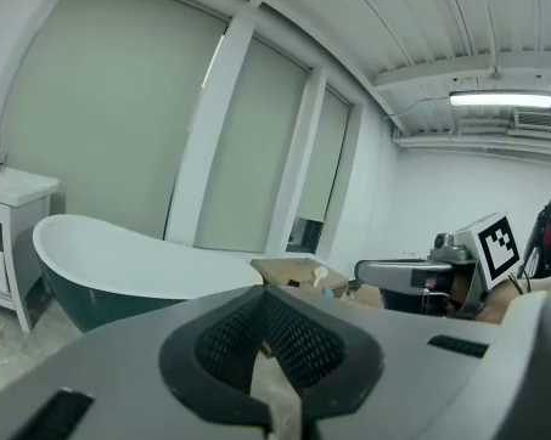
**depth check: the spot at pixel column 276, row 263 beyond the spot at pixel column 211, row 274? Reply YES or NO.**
YES

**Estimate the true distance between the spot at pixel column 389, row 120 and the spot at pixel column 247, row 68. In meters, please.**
2.61 metres

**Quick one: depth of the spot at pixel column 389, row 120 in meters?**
2.63 metres

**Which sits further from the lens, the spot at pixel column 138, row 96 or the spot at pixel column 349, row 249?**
the spot at pixel column 349, row 249

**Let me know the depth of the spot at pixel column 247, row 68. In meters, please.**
1.34 metres

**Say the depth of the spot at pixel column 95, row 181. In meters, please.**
0.95 metres

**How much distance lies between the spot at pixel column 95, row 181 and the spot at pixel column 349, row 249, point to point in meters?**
3.00 metres

